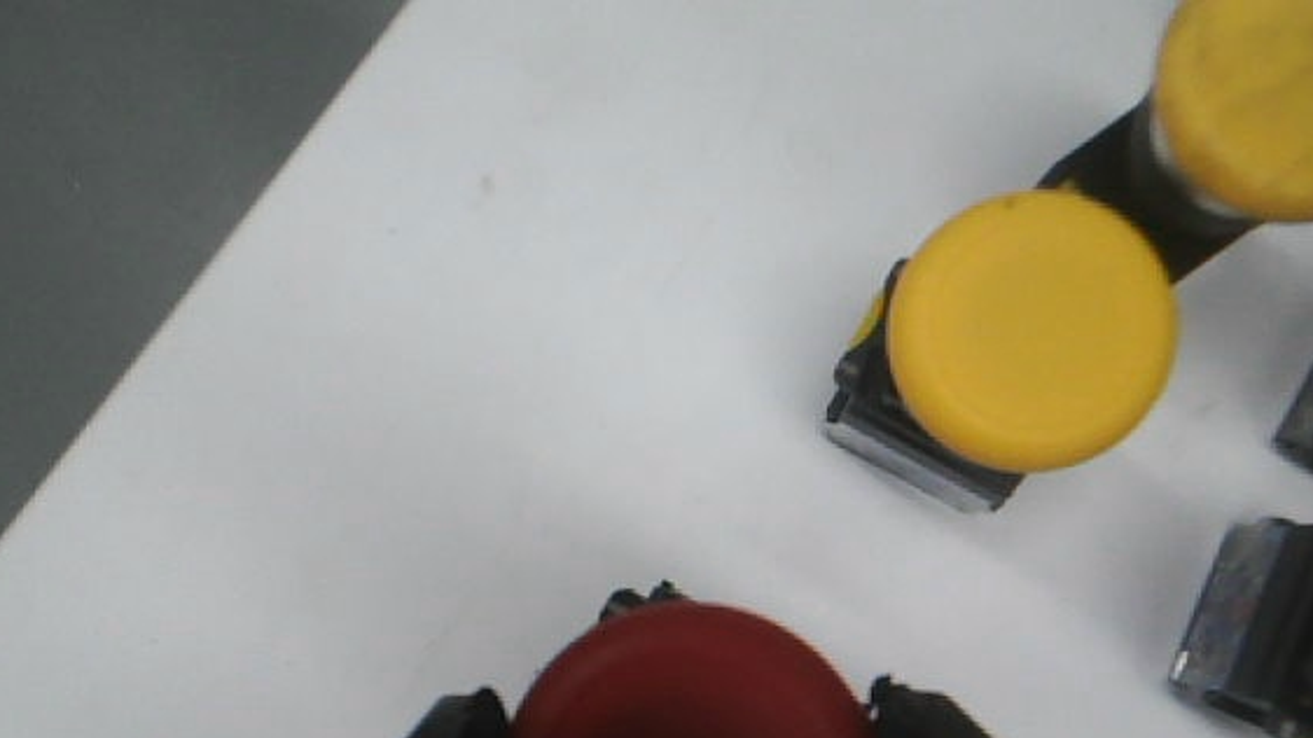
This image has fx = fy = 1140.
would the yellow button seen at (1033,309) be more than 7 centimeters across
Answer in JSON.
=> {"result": false}
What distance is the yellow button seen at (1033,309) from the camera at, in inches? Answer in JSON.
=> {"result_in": 6.1}
